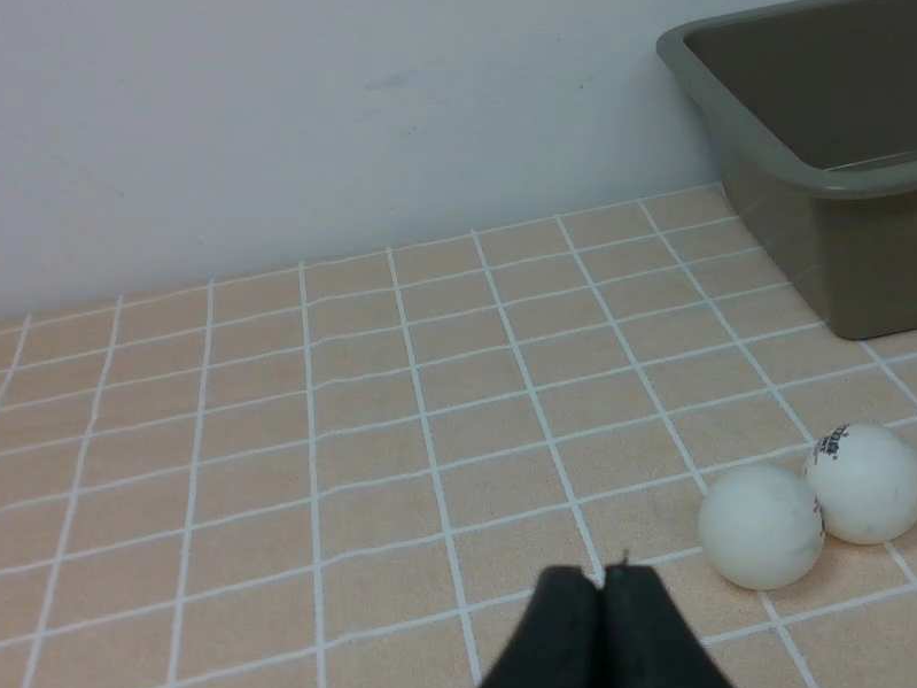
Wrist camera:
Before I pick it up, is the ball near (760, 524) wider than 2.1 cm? yes
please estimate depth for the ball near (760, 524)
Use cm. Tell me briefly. Close to 31.4 cm.
